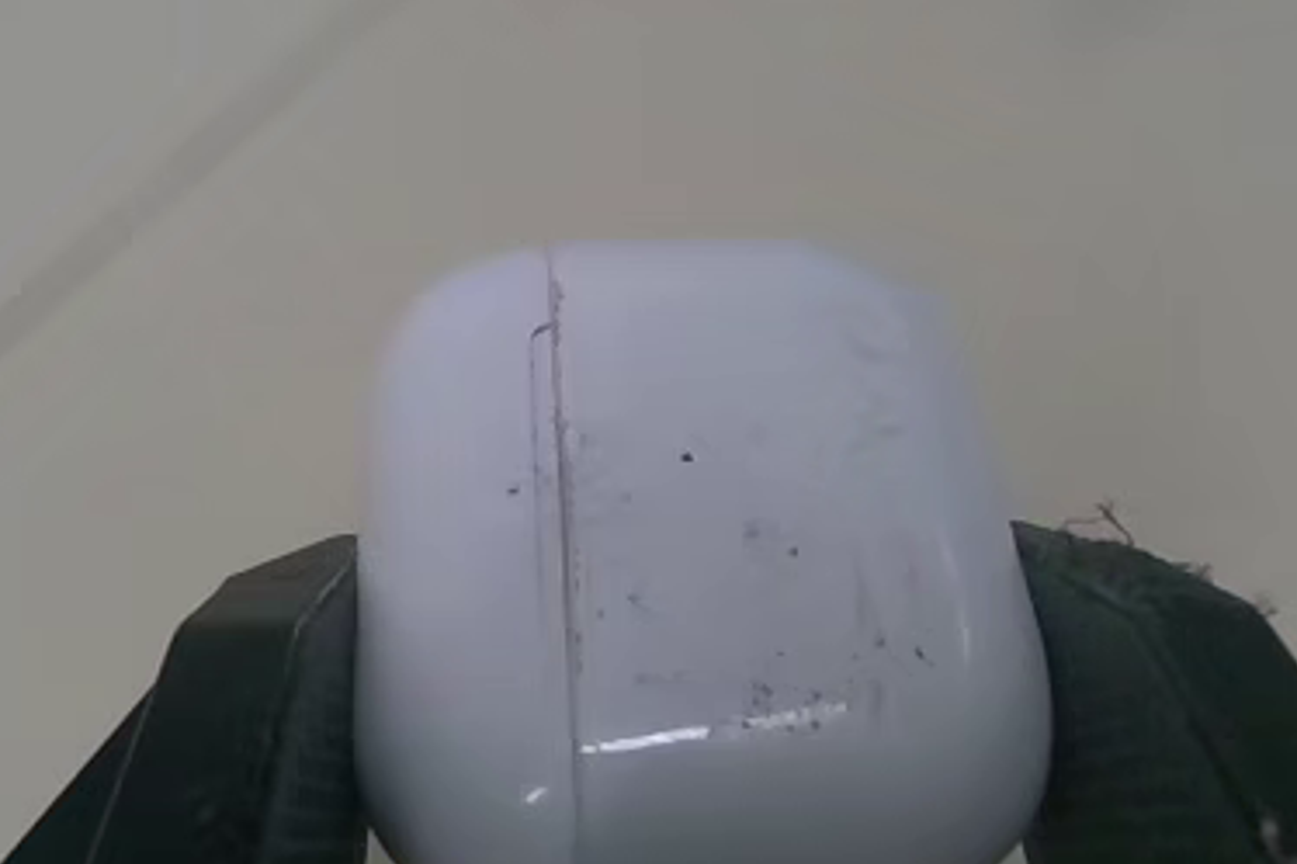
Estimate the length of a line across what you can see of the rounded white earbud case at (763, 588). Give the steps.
True span ≈ 4.1 cm
Edges: (362, 588), (1024, 588)
Span in pixels = 1024 - 362 = 662 px
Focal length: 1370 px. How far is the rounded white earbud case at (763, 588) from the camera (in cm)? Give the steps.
Depth = focal length * true span / span in pixels = 1370 * 4.1 / 662 = 8.5 cm
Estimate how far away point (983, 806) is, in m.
0.078
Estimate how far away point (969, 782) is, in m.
0.078
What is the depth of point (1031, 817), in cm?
8.1
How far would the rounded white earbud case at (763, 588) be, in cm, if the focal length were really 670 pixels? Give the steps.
Depth = focal length * true span / span in pixels = 670 * 4.1 / 662 = 4.1 cm
